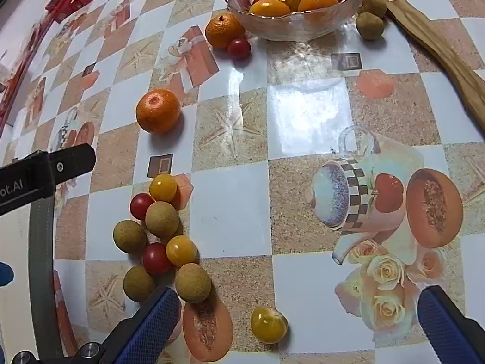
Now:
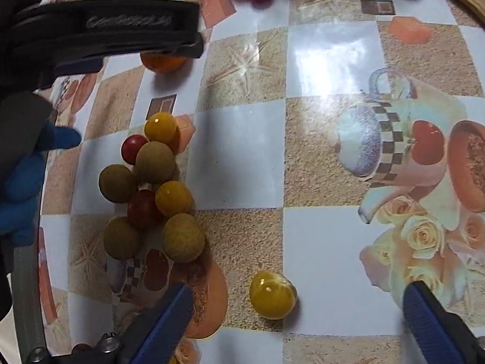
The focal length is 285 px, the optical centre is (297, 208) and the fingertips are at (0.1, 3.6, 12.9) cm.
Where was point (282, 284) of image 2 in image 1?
[276, 317]
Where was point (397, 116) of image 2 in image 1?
[362, 172]
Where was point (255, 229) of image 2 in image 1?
[251, 273]
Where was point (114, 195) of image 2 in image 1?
[129, 248]
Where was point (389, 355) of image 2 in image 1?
out of view
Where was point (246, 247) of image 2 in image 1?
[244, 288]
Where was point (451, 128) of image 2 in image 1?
[409, 178]
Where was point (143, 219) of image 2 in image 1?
[155, 267]
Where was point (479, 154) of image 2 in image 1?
[434, 198]
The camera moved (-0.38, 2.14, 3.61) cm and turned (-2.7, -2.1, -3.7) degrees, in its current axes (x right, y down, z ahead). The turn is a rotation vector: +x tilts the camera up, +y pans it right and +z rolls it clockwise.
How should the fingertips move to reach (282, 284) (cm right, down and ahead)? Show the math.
In image 1: (276, 317)
Lens distortion: too large to triangulate
Estimated depth ≈ 12.7 cm
Right of the camera = (x - centre x) × depth / focal length = (282 - 297) × 12.7 / 285 = -0.7 cm
Down from the camera = (y - centre y) × depth / focal length = (284 - 208) × 12.7 / 285 = 3.4 cm
From the fingertips = (right, down, depth) - fingertips = (-0.7, 3.4, 12.7) - (0.1, 3.6, 12.9) = (-0.8, -0.2, -0.2) cm
Between the fingers? yes
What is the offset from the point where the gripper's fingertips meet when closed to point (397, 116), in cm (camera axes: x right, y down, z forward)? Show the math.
In image 1: (362, 172)
Lens distortion: too large to triangulate
Estimated depth ≈ 14.7 cm
Right of the camera ≈ 5.6 cm
Down from the camera ≈ -5.1 cm
From the fingertips = (right, down, depth) - fingertips = (5.6, -5.1, 14.7) - (0.1, 3.6, 12.9) = (5.5, -8.7, 1.8) cm
Between the fingers? no
